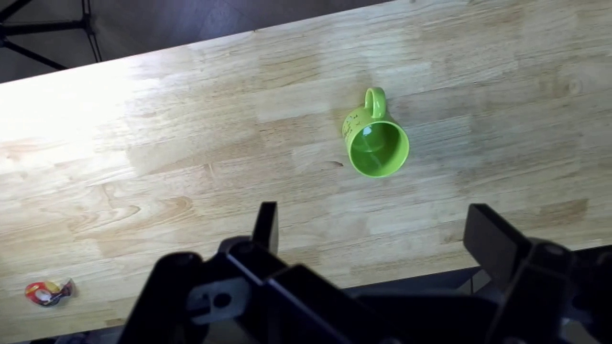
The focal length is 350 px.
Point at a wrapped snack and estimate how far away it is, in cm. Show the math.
Location: (46, 293)
Edges: (25, 295), (72, 291)
Size in pixels = √((72 - 25)² + (295 - 291)²) = 47 px
Actual size ≈ 8.9 cm
Distance = focal length · actual size / size in pixels = 350 · 8.9 / 47 = 66.3 cm
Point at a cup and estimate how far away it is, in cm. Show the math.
Location: (378, 148)
Edges: (357, 108), (391, 173)
Size in pixels = √((391 - 357)² + (173 - 108)²) = 73 px
Actual size ≈ 11.3 cm
Distance = focal length · actual size / size in pixels = 350 · 11.3 / 73 = 54.2 cm
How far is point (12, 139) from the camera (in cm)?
57.6
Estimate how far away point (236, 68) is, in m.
0.535
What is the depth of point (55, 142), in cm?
57.9
